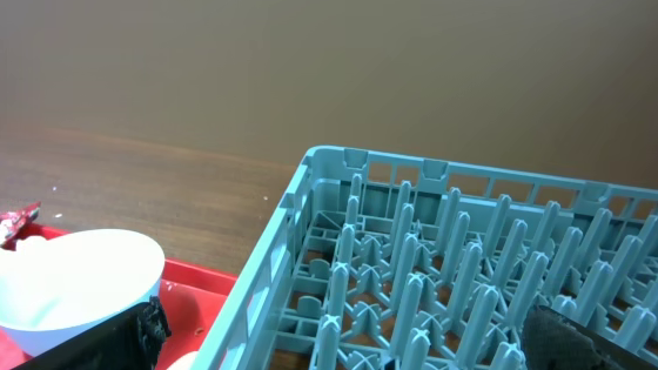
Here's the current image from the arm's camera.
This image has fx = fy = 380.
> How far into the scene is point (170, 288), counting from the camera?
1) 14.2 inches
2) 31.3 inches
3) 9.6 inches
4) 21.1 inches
1
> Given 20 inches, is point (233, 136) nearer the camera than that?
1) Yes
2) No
2
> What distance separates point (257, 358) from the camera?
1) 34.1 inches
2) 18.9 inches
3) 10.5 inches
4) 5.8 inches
3
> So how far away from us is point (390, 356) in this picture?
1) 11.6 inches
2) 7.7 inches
1
